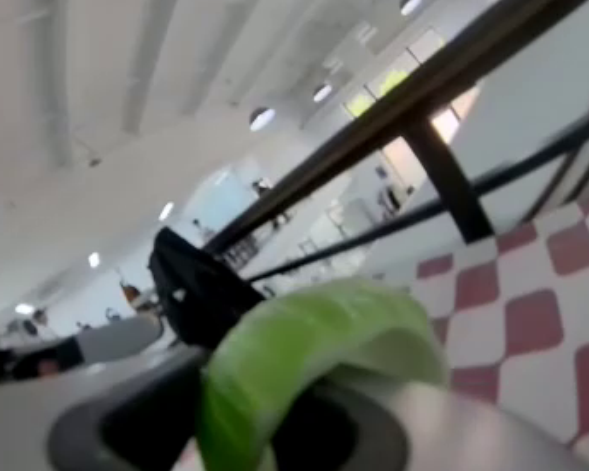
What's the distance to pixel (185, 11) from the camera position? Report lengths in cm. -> That's 231.5 centimetres.
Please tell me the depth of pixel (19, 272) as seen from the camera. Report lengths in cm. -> It's roughly 223.9 centimetres from the lens.
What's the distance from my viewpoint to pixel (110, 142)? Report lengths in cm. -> 326.0 centimetres or so.
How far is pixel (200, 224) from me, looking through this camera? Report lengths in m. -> Maybe 4.842 metres.
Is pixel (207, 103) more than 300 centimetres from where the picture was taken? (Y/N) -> Y
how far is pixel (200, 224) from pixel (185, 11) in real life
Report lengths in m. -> Close to 3.649 metres.
